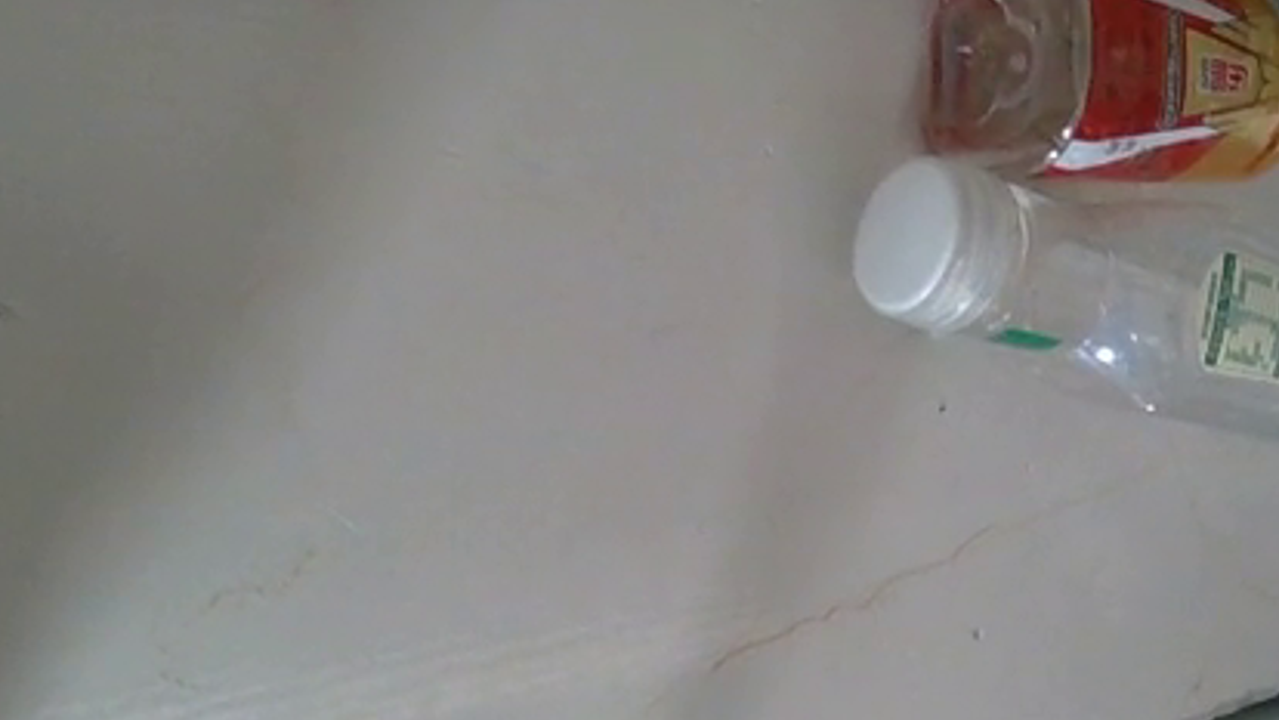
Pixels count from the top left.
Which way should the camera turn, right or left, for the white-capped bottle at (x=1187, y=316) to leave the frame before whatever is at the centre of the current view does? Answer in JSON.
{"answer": "left"}

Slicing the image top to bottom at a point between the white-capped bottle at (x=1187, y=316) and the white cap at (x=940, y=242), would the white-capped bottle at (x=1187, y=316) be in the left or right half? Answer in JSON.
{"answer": "right"}

